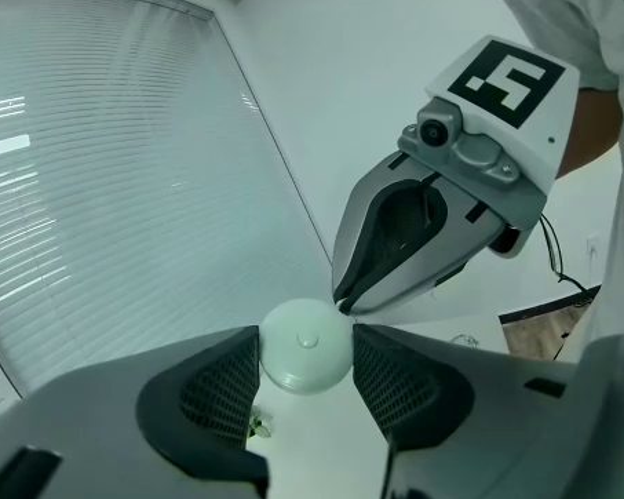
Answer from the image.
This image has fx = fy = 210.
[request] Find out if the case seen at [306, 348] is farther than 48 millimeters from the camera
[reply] yes
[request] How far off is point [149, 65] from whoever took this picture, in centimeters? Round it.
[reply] approx. 43 centimeters
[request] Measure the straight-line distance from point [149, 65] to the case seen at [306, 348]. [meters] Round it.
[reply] approx. 0.94 meters
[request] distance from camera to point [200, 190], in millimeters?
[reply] approx. 580 millimeters
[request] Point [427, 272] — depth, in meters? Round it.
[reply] approx. 0.11 meters
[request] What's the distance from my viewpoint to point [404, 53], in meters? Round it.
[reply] approx. 0.59 meters
